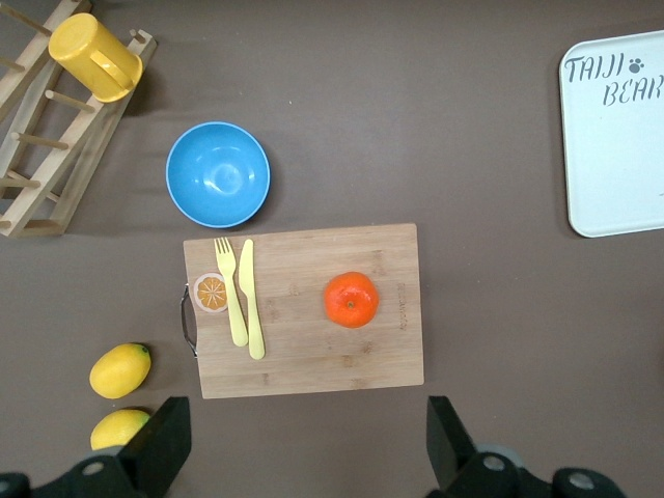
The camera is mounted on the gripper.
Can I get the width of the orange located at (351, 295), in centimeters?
7.1 cm
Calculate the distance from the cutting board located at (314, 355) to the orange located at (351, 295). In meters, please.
0.128 m
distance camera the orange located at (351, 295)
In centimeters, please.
51.2 cm
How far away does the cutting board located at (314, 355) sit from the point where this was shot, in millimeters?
583 mm
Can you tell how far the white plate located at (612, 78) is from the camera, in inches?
21.5 in
